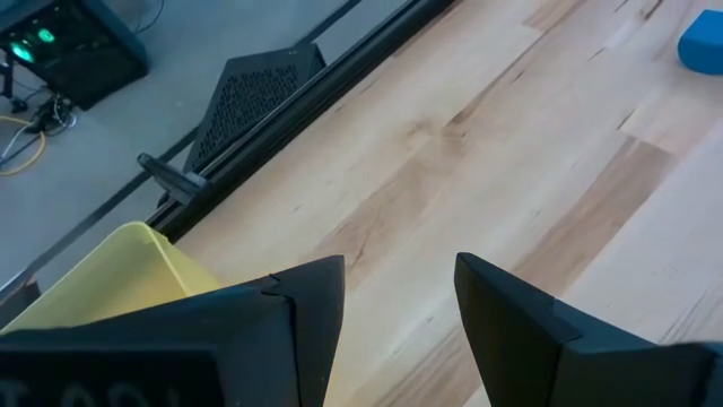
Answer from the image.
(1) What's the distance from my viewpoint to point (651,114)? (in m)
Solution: 0.233 m.
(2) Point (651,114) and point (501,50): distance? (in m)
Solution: 0.119 m.
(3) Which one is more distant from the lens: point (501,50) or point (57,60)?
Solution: Point (57,60).
